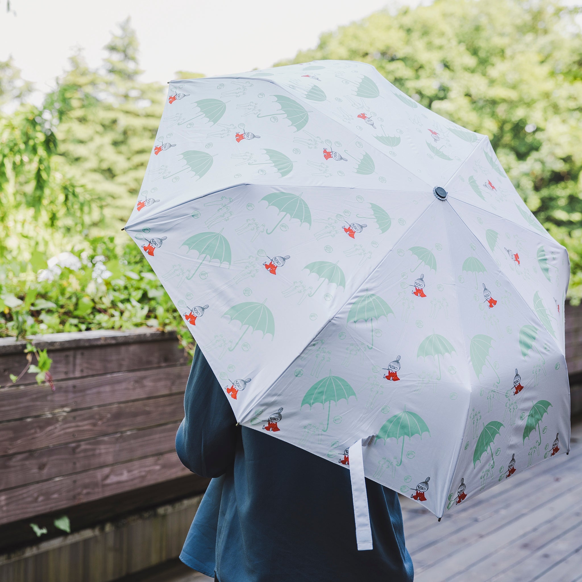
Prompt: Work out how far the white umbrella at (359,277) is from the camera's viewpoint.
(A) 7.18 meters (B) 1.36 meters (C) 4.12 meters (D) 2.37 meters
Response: B

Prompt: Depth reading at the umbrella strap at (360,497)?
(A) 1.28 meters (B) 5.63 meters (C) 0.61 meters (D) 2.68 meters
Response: A

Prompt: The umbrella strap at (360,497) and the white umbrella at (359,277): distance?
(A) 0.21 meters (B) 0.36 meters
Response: B

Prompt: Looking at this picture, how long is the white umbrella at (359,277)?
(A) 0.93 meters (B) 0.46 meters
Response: A

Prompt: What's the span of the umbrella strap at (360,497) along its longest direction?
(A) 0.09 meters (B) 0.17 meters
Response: B

